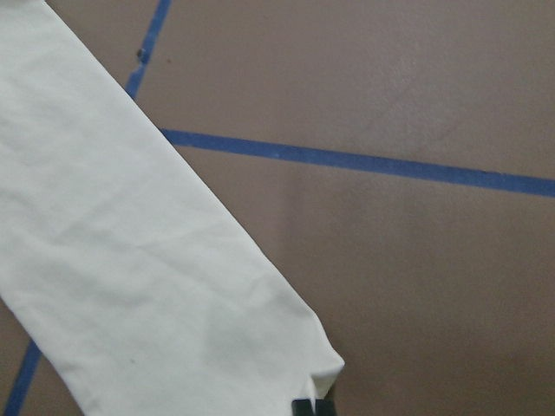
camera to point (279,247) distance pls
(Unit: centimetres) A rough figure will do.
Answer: 23 centimeters.
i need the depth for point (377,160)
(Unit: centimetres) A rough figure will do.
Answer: 23 centimeters from the camera.
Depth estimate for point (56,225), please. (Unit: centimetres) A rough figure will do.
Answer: The depth is 25 centimeters.
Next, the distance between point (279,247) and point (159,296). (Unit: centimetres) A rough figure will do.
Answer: It comes to 7 centimeters.
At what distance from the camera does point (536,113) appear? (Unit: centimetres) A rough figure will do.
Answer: Maybe 23 centimeters.
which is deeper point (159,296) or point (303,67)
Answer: That would be point (303,67).
